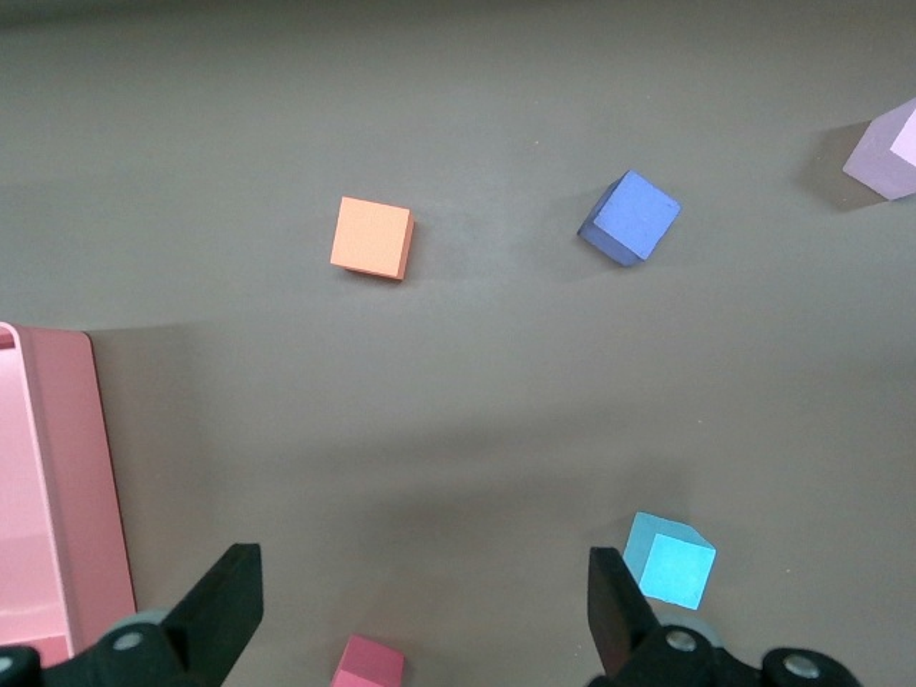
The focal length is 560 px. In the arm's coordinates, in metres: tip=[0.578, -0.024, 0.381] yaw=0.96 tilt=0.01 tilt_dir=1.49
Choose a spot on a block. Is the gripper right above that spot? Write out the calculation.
Block: pixel (634, 213)
Where the gripper would land: (447, 381)
Error right in the image ≈ 0.169 m
Error up in the image ≈ 0.151 m
Image right, in the arm's axes = (cos(yaw), sin(yaw)) = (cos(0.96), sin(0.96)) = (0.574, 0.819)
Image up, in the arm's axes = (-sin(yaw), cos(yaw)) = (-0.819, 0.574)
Move = error right × image right + error up × image up = 0.169 × (0.574, 0.819) + 0.151 × (-0.819, 0.574) = (-0.027, 0.225) m
Goal = tip + move = (0.578, -0.024) + (-0.027, 0.225) = (0.551, 0.201) m
Distance to move = √((-0.027)² + 0.225²) = 0.227 m
Lined up (within 0.02 m)? 0.227 ≥ 0.02, so no
